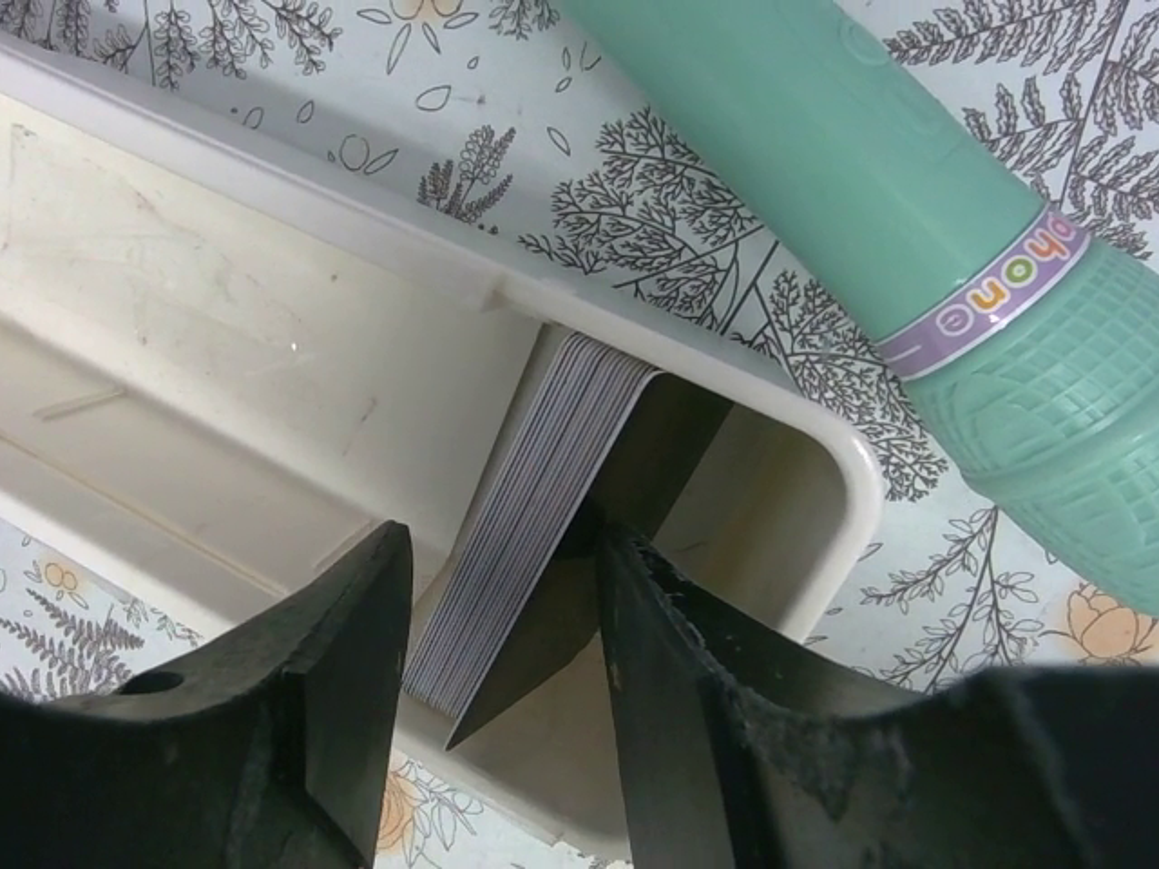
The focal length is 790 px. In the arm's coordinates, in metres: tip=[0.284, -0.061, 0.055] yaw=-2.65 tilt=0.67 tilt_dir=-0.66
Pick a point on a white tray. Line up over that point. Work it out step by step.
White tray: at (165, 335)
Going straight down, the gripper lands at: (503, 539)
Gap right in the image ≈ -0.108 m
Gap up in the image ≈ 0.031 m
Image right, in the arm's axes = (cos(yaw), sin(yaw)) = (cos(-2.65), sin(-2.65)) = (-0.882, -0.472)
Image up, in the arm's axes = (-sin(yaw), cos(yaw)) = (0.472, -0.882)
Move = gap right × image right + gap up × image up = -0.108 × (-0.882, -0.472) + 0.031 × (0.472, -0.882) = (0.110, 0.024) m
Goal = tip + move = (0.284, -0.061) + (0.110, 0.024) = (0.394, -0.037) m
Length of the move = √(0.110² + 0.024²) = 0.113 m
Lined up before the move (within 0.02 m)? 0.113 ≥ 0.02, so no
